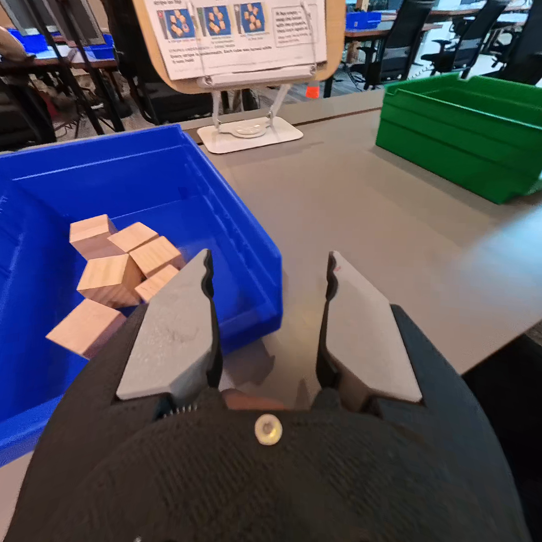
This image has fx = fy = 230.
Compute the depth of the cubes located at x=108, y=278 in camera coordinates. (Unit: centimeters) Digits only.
21
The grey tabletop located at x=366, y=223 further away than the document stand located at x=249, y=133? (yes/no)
No
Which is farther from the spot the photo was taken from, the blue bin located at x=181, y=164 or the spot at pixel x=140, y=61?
spot at pixel x=140, y=61
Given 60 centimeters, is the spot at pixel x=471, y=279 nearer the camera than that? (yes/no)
Yes
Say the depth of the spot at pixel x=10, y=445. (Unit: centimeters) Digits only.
13
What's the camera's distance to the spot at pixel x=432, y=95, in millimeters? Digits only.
488
